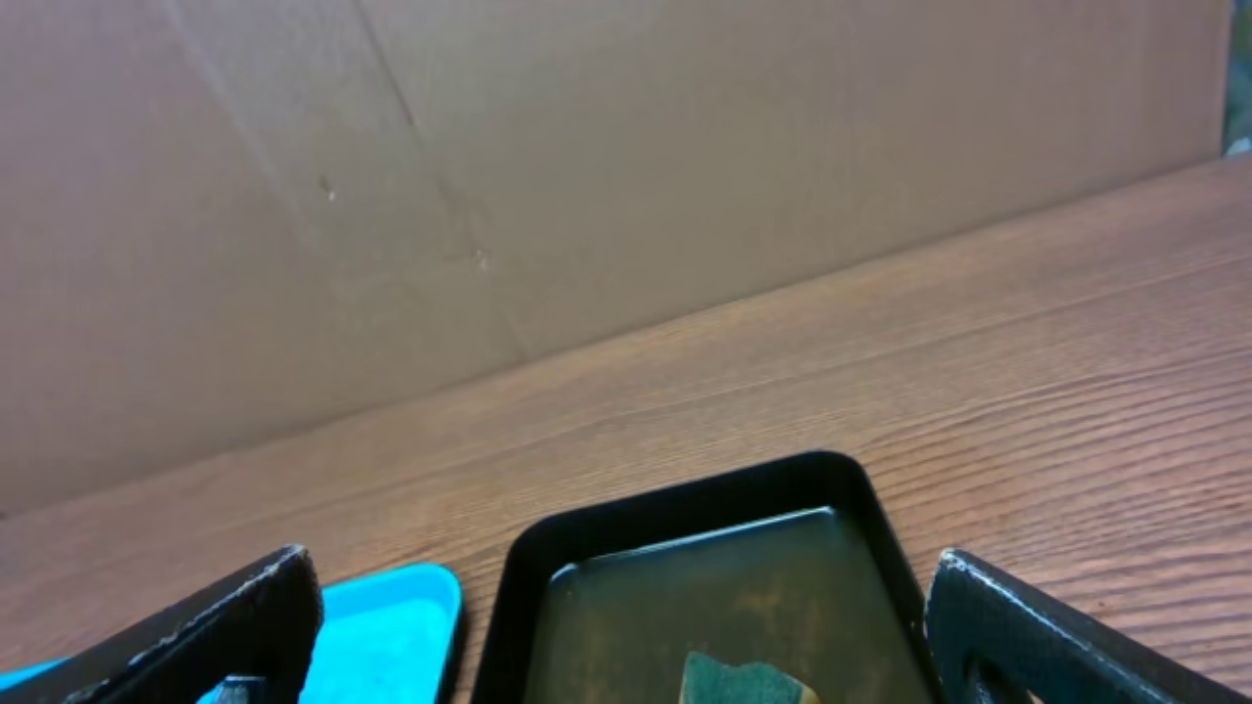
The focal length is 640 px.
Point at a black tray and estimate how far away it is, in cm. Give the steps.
Pixel: (740, 566)
Opposite edges: (501, 579), (911, 576)
Apparent span = sqrt((911 - 501)^2 + (579 - 576)^2) = 410 px
Real span: about 19.2 cm
Depth = focal length * real span / apparent span = 640 * 19.2 / 410 = 30.0 cm
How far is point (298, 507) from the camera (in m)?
0.55
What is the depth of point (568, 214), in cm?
58.8
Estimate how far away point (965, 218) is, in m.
0.59
